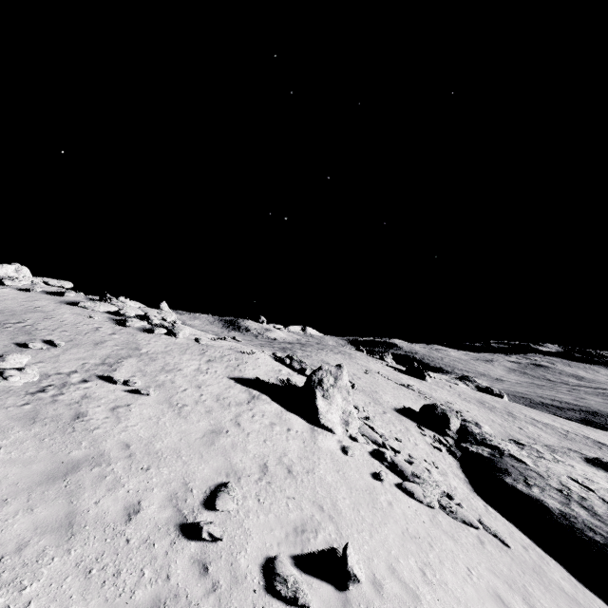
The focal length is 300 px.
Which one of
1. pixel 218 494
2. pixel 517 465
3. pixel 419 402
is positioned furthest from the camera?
pixel 419 402

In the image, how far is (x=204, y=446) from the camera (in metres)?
9.98

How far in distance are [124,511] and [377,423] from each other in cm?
1492

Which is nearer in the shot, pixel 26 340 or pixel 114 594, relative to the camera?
pixel 114 594

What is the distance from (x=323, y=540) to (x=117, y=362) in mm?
11125

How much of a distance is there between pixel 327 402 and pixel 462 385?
226ft

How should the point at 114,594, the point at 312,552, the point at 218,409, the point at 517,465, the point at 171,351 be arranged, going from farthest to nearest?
the point at 517,465 → the point at 171,351 → the point at 218,409 → the point at 312,552 → the point at 114,594

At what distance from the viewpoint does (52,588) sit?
4.93 m

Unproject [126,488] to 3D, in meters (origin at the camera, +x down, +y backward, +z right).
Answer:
(4.45, -7.32, -4.27)

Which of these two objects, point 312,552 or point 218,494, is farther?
point 218,494

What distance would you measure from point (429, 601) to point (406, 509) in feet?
12.3

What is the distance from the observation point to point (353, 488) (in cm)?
1096

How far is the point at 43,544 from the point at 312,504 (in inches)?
252

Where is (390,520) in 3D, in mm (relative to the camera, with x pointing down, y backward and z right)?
(7187, -10109, 2891)

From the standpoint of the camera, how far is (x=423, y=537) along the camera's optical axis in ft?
32.7

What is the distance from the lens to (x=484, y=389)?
74.1 meters

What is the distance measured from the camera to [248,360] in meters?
19.9

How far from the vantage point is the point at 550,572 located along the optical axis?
443 inches

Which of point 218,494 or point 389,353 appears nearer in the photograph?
point 218,494

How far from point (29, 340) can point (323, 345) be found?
65.0 m

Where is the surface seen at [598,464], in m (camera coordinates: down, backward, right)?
(13.97, -26.53, 25.66)

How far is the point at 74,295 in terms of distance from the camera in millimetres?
20391

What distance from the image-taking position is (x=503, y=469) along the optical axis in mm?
18109
